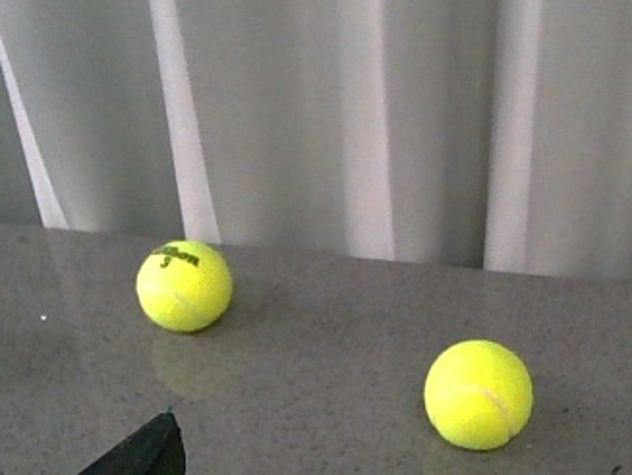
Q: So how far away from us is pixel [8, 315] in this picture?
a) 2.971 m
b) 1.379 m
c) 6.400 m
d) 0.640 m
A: d)
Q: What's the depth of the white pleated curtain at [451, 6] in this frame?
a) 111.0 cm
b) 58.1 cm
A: b)
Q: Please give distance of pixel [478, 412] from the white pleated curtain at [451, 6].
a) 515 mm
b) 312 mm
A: b)
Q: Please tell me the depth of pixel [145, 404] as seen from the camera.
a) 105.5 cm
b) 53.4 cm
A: b)
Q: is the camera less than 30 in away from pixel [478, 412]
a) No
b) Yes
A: b)
